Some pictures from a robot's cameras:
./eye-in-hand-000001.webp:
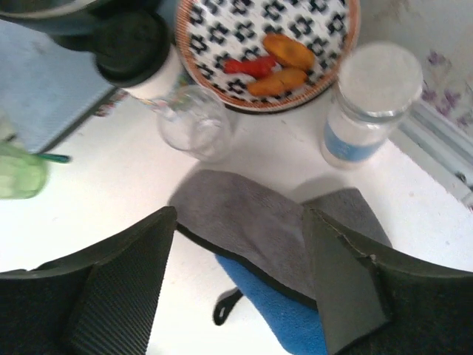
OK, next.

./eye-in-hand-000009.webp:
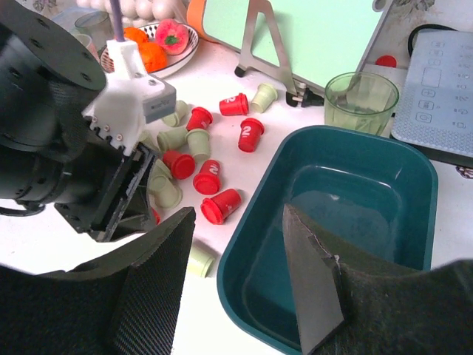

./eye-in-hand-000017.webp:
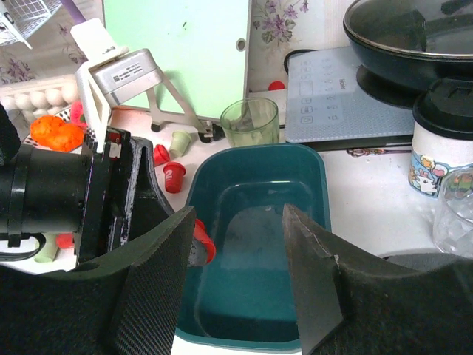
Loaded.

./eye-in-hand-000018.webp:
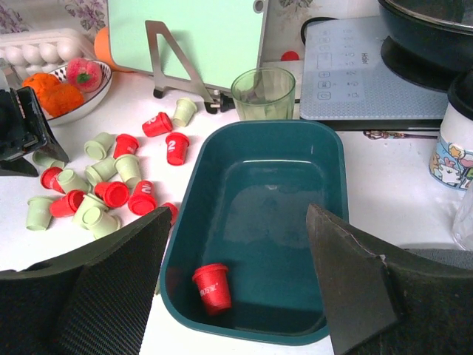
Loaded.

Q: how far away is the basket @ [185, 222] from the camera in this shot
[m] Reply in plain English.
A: The basket @ [185, 222] has a depth from the camera of 0.300 meters.
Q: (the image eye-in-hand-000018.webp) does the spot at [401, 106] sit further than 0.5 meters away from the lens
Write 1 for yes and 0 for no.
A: 0
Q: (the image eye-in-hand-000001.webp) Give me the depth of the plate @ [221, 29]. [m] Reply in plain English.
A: The distance between the lens and the plate @ [221, 29] is 0.360 meters.
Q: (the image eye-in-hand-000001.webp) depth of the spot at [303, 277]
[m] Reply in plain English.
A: Seen from the camera, the spot at [303, 277] lies at a depth of 0.279 meters.
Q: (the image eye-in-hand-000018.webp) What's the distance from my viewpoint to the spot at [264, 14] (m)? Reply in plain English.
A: The spot at [264, 14] is at a depth of 0.382 meters.
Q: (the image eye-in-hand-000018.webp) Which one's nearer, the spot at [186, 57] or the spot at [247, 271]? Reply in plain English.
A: When the spot at [186, 57] and the spot at [247, 271] are compared by distance to the camera, the closer is the spot at [247, 271].
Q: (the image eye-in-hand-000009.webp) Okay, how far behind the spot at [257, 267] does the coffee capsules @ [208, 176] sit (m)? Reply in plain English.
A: The distance from the camera to the coffee capsules @ [208, 176] exceeds that to the spot at [257, 267] by 0.049 meters.
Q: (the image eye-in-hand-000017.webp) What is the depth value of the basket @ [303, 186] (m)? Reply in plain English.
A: The distance between the lens and the basket @ [303, 186] is 0.403 meters.
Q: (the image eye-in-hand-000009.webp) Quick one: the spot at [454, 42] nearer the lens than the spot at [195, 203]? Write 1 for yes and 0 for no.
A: 0
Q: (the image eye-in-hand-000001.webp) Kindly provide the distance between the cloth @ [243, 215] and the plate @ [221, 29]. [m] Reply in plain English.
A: A string stretched from the cloth @ [243, 215] to the plate @ [221, 29] would measure 0.234 meters.
